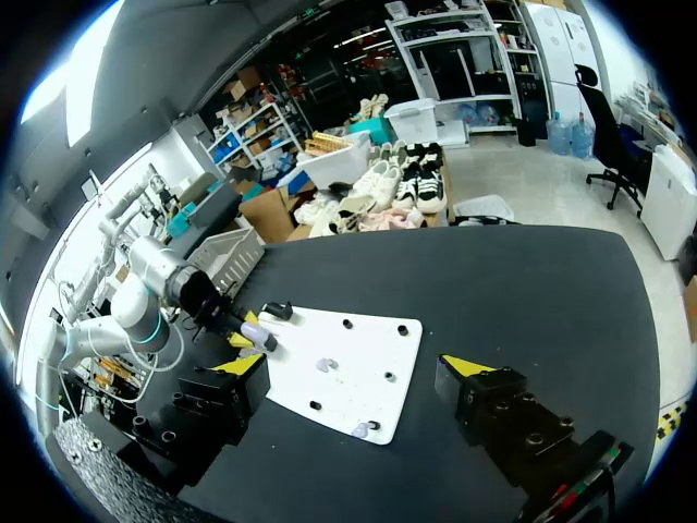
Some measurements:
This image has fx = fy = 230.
Q: What's the depth to the spot at (349, 88)? Answer in a sentence.
A: The spot at (349, 88) is at a depth of 267.2 cm.
Q: How far does the camera sit from the spot at (272, 416)? Answer in a sentence.
A: Measured from the camera, the spot at (272, 416) is 27.0 cm away.
Q: I'm checking: the spot at (512, 259) further than 40 cm from the camera?
A: No.
